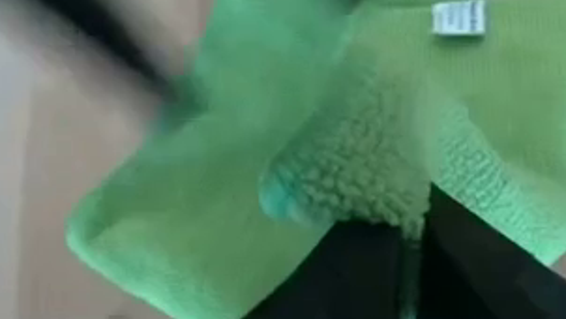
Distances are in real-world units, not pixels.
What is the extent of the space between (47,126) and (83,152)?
28 millimetres

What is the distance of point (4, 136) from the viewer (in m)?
0.327

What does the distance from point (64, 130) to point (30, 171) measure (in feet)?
0.084

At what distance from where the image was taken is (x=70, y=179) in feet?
1.002

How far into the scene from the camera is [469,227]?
0.084m

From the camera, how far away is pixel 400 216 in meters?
0.089

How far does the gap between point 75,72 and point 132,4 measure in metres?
0.046

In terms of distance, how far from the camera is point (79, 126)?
1.027 ft

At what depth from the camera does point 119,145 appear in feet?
0.991

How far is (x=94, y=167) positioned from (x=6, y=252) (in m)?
0.056

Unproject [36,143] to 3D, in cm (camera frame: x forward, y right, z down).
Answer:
(31.8, -12.3, -0.9)

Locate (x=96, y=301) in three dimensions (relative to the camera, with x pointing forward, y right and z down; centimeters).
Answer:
(28.2, -8.1, 6.2)

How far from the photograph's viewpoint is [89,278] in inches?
11.27

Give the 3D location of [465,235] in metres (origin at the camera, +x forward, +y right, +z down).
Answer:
(0.081, 0.025, 0.010)

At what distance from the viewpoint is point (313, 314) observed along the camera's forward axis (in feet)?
0.205

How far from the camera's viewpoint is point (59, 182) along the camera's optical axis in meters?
0.307

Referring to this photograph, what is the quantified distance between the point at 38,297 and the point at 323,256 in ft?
0.817
